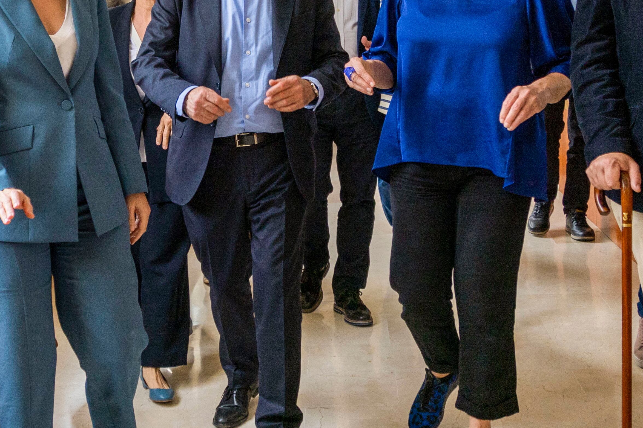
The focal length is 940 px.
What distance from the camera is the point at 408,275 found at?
99.5 inches

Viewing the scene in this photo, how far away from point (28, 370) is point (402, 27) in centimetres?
126

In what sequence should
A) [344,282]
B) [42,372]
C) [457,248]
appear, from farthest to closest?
[344,282], [457,248], [42,372]

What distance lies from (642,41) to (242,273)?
1.24 m

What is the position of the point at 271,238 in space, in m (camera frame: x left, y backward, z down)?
(0.14, -2.55, 0.07)

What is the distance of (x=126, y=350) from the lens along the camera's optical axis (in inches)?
86.8

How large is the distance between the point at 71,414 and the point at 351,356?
1.02 meters

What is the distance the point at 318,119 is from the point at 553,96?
1.52 m

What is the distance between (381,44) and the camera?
2.56 m

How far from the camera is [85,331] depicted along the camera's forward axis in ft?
7.16

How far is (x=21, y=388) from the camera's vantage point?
2.03 meters

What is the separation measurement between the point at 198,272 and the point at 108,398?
2.48 m

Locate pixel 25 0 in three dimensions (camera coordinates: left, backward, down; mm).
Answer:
(629, -1936, -453)

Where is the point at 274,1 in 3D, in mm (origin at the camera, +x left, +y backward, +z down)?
(127, -2497, -575)

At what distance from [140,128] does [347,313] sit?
4.08 feet

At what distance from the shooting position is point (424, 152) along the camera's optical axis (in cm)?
240

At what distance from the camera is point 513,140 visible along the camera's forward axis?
91.9 inches

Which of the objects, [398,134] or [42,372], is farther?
[398,134]

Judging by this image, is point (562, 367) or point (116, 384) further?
point (562, 367)

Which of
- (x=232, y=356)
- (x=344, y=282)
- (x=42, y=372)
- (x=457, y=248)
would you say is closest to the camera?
(x=42, y=372)

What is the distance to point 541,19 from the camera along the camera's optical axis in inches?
92.5

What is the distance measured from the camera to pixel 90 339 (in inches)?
85.9

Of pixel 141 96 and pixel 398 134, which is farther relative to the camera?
pixel 141 96
